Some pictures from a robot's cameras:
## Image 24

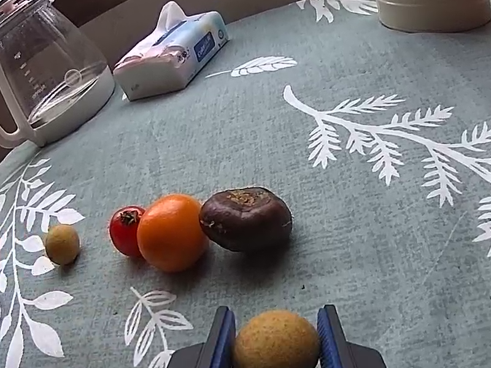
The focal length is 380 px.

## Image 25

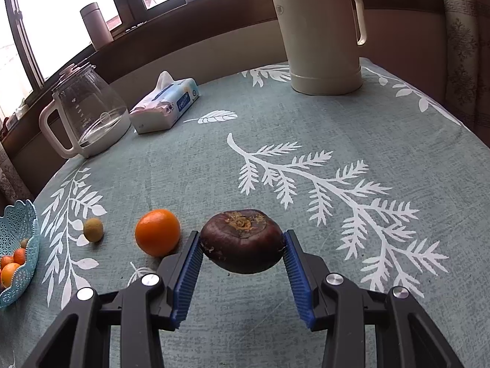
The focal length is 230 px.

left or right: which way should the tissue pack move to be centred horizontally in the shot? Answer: right
